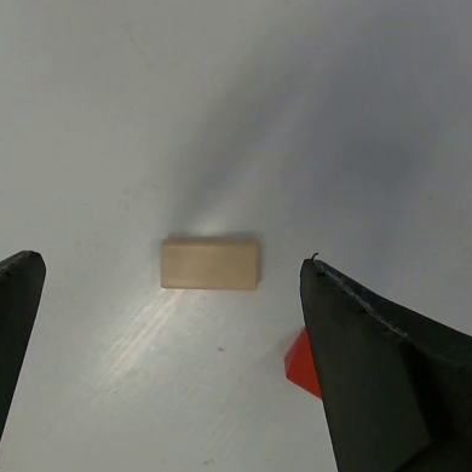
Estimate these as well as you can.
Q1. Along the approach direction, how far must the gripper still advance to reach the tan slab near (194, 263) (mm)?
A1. Roughly 78 mm ahead of the tips.

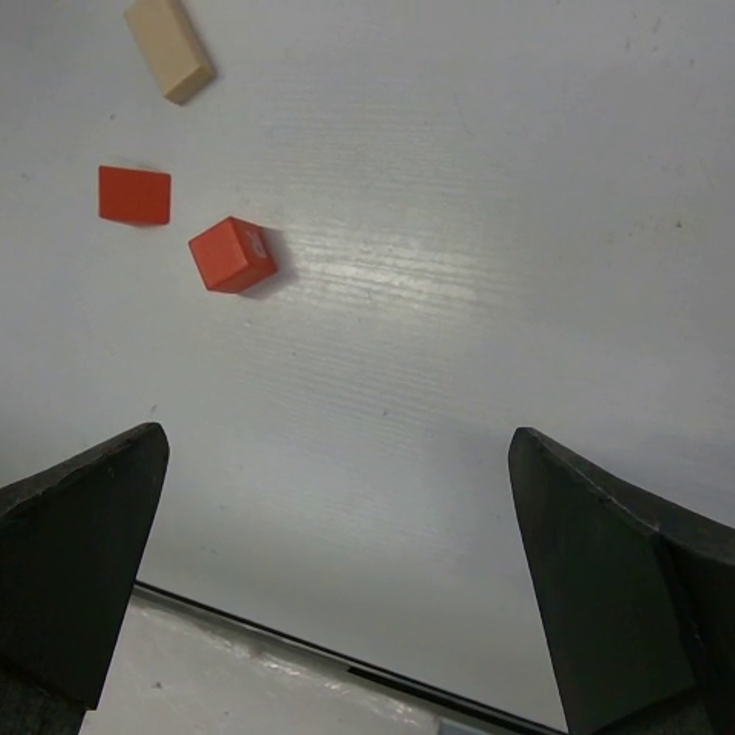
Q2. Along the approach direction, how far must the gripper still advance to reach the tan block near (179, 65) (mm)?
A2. Roughly 253 mm ahead of the tips.

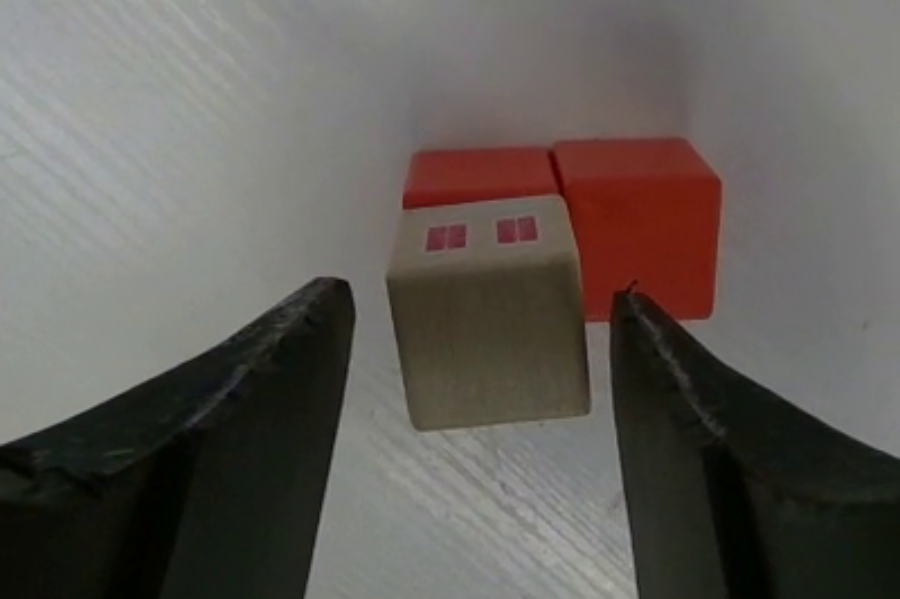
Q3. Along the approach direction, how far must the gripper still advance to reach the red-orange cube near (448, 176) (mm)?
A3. Roughly 32 mm ahead of the tips.

